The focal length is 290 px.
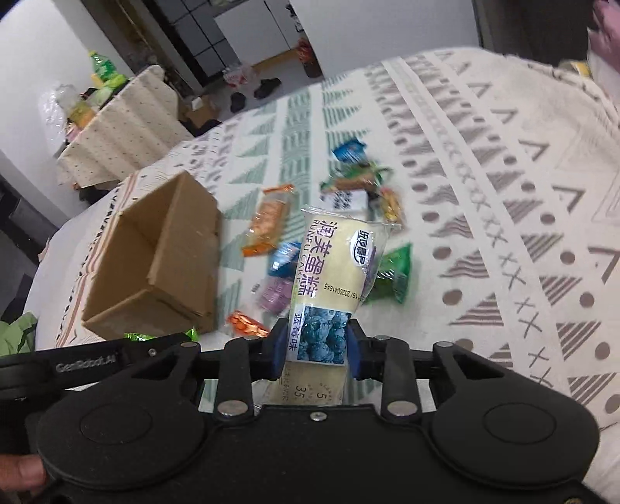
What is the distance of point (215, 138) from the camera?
631 mm

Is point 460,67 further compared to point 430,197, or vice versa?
point 460,67

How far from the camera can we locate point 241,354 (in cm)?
8.2

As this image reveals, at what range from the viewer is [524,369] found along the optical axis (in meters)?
0.164

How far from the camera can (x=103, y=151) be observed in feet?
2.448

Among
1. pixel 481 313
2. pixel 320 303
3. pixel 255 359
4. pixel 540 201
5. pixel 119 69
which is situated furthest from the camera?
pixel 119 69

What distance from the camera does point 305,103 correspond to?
545mm

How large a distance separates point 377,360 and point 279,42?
2847 mm

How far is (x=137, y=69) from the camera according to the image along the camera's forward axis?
6.837 feet

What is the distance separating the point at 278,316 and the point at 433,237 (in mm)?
172

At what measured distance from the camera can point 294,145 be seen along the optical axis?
46.8 centimetres

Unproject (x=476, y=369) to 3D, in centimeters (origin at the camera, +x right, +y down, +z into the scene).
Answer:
(4.8, 3.5, 7.3)

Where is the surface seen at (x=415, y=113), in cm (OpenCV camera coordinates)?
(14.9, -21.4, 38.4)

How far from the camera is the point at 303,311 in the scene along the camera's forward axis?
0.431ft

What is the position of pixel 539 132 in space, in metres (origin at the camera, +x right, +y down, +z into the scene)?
(0.287, -0.158, 0.267)

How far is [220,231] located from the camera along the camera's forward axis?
1.318 ft

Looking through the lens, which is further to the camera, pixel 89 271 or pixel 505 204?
pixel 89 271

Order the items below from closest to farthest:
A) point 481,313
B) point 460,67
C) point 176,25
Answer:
1. point 481,313
2. point 460,67
3. point 176,25

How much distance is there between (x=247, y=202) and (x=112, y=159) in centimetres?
75.7

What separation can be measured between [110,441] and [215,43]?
11.576ft

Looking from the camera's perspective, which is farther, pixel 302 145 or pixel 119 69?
pixel 119 69

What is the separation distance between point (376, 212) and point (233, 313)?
0.185 metres

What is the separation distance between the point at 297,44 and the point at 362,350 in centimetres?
283.3
